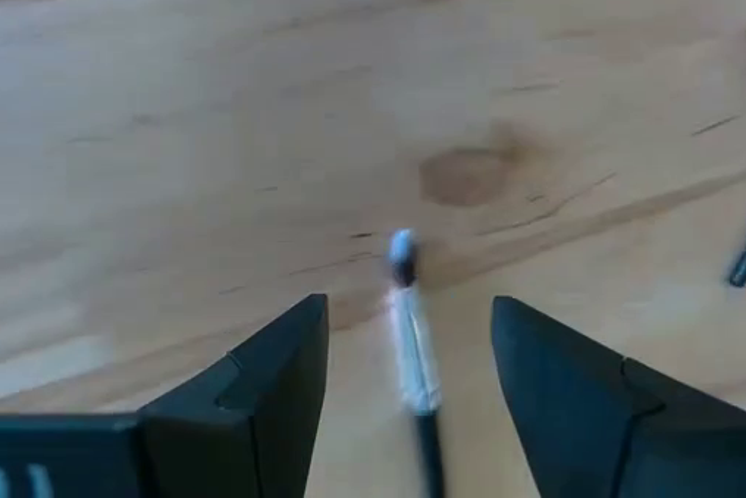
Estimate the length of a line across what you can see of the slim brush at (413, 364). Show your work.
Physical size ≈ 1.2 cm
Endpoints: (397, 367), (434, 361)
Size in the image = sqrt((434 - 397)^2 + (367 - 361)^2) = 37 px
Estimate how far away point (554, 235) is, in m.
0.140
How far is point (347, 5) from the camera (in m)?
0.113
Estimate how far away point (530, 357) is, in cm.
8.6
